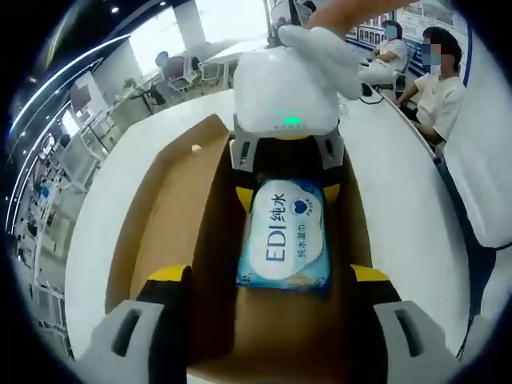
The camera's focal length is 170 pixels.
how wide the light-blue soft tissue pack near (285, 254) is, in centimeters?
Close to 7.5 cm.

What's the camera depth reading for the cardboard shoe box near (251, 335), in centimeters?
Approximately 15.3 cm.

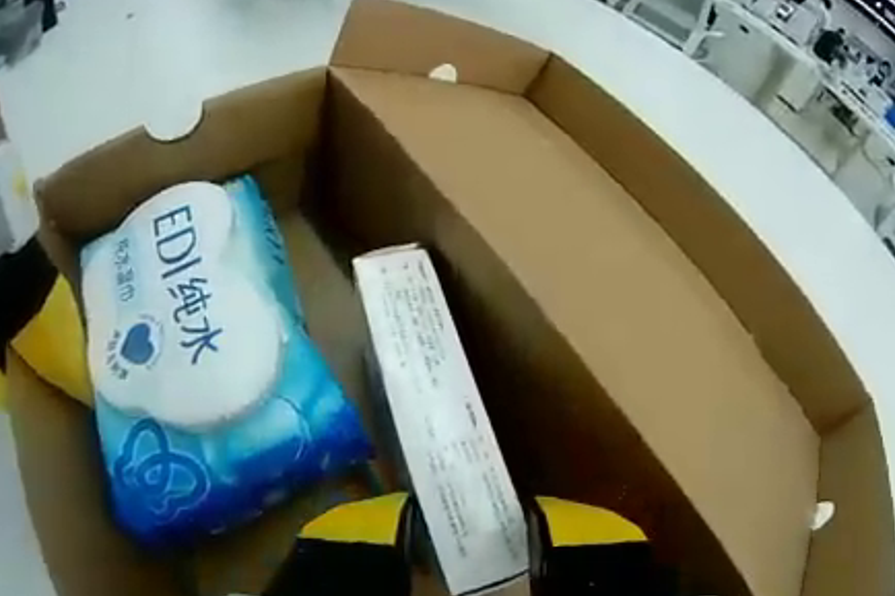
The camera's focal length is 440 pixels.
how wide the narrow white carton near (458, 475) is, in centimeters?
Close to 2.7 cm.

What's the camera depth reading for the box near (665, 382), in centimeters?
Approximately 12.5 cm.

